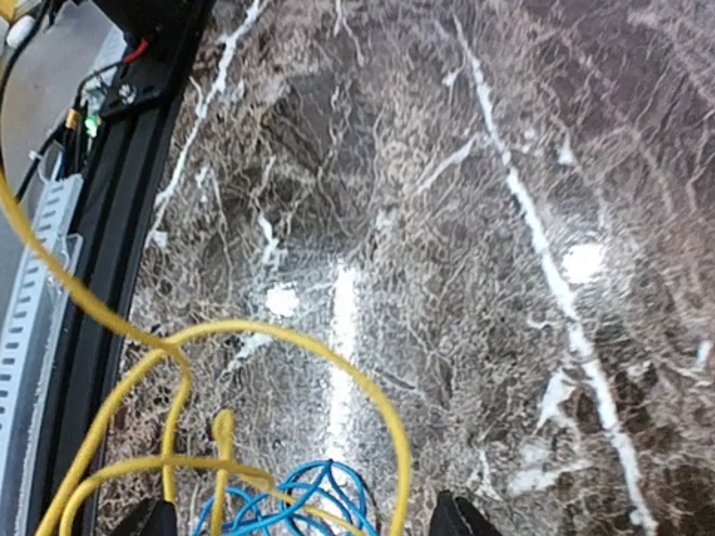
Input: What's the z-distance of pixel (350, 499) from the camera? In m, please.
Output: 0.17 meters or so.
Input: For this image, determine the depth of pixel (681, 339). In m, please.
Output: It's 0.15 meters away.
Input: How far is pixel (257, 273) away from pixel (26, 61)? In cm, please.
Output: Somewhere around 50 centimeters.
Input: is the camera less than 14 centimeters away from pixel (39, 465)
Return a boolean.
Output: False
